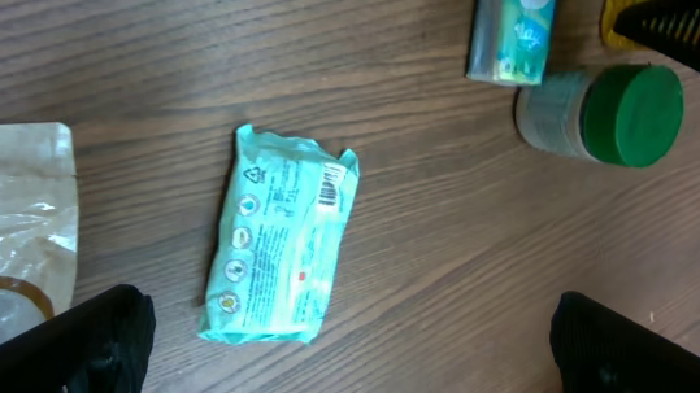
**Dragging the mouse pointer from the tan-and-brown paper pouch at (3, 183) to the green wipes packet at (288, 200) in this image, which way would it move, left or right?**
Right

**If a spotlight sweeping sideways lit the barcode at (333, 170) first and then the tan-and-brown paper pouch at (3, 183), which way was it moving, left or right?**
Left

